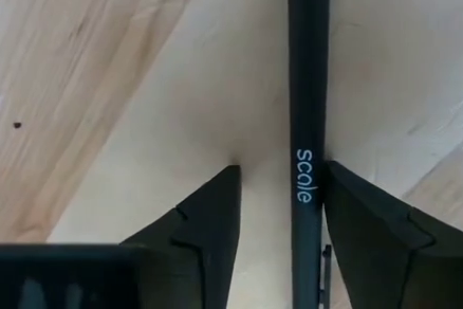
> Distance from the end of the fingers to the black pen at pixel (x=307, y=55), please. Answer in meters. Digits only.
0.047
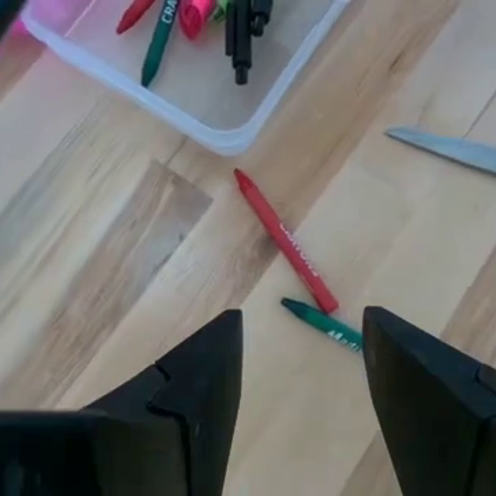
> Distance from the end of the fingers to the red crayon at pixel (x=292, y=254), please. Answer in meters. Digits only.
0.115
